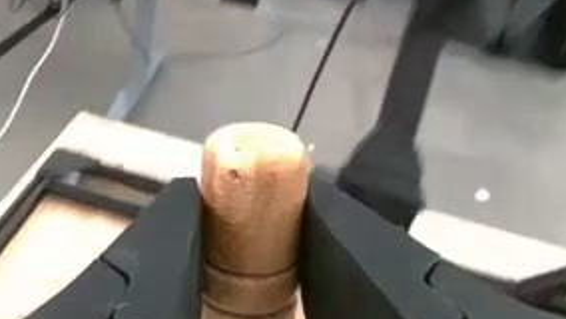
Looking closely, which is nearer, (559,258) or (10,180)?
(559,258)

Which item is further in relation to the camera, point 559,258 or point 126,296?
point 559,258

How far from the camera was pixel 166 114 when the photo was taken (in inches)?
100.94

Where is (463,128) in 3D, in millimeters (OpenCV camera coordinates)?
(791, -145, 3016)

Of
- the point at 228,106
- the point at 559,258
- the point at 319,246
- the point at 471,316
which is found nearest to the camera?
the point at 471,316

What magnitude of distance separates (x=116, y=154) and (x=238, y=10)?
2.90m

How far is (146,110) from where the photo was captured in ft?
8.39

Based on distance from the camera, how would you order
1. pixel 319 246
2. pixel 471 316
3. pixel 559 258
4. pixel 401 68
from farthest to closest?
pixel 559 258 > pixel 401 68 > pixel 319 246 > pixel 471 316

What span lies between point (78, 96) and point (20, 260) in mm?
1987

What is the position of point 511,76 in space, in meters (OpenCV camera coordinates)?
(1.210, -0.453, 3.639)

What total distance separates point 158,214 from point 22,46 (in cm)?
296.1

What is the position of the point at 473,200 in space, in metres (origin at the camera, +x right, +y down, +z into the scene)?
(0.700, 0.146, 2.561)

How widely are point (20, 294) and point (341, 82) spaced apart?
2692 millimetres

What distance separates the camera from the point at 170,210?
0.09m

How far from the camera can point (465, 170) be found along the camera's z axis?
2727mm

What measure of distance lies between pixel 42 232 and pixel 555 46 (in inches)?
22.94

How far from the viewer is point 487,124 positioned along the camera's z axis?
310.3cm

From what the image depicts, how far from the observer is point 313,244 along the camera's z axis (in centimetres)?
9.1

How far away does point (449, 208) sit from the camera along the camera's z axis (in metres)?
2.48

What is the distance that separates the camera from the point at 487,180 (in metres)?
2.69

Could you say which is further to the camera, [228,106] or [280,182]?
[228,106]

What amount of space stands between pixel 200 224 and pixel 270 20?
3575 mm

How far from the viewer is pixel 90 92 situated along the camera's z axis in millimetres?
2572
